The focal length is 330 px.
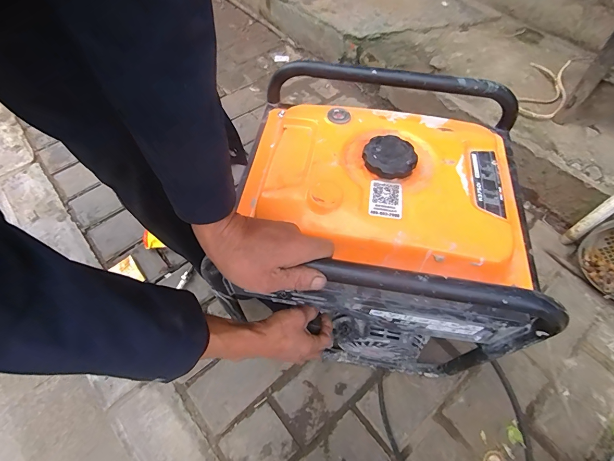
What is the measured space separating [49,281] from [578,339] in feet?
3.353

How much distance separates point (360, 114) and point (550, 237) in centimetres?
75.4

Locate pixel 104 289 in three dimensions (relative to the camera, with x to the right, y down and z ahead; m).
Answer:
(-0.179, 0.052, 0.294)

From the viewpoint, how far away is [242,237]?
12.45 inches

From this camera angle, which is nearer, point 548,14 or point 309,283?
point 309,283

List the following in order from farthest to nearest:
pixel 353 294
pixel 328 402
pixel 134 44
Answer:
pixel 328 402 > pixel 353 294 > pixel 134 44

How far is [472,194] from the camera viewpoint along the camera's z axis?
1.406 ft

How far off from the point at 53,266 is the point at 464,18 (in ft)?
5.206

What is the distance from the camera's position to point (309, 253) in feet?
1.096

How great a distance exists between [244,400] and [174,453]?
159 millimetres

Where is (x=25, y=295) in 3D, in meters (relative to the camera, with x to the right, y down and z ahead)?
(-0.201, 0.047, 0.238)

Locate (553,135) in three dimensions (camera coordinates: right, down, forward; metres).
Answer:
(0.693, -0.267, 0.935)

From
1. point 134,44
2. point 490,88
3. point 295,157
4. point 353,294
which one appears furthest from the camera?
point 490,88

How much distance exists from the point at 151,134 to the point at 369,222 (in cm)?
25.0

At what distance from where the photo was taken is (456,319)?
421 mm

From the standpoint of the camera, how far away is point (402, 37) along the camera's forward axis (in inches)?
47.93

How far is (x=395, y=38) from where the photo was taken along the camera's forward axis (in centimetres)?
121.9

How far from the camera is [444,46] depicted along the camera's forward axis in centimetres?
118.1

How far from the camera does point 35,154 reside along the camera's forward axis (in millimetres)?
1065

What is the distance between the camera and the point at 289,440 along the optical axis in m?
0.661

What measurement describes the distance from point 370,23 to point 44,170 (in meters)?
1.222

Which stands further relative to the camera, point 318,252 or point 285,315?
point 285,315

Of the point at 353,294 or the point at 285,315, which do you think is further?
the point at 285,315
